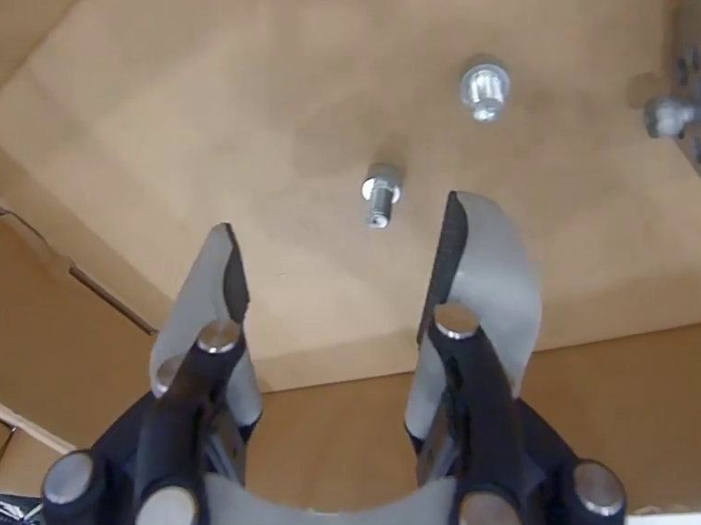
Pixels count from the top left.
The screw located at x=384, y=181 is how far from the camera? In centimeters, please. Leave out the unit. 14.0
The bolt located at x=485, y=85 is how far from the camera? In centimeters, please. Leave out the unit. 11.3
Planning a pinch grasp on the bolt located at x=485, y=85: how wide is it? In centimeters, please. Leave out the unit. 1.2
